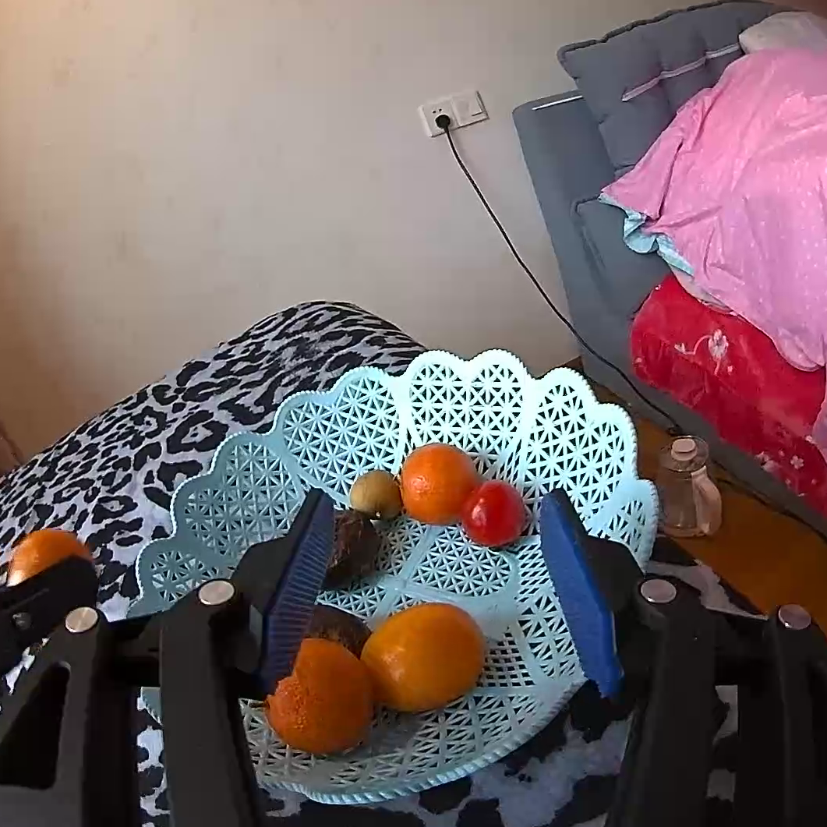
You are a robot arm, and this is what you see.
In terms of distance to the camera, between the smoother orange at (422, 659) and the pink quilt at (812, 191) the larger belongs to the pink quilt.
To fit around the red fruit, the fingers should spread 0.028 m.
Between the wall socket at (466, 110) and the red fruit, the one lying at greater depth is the wall socket.
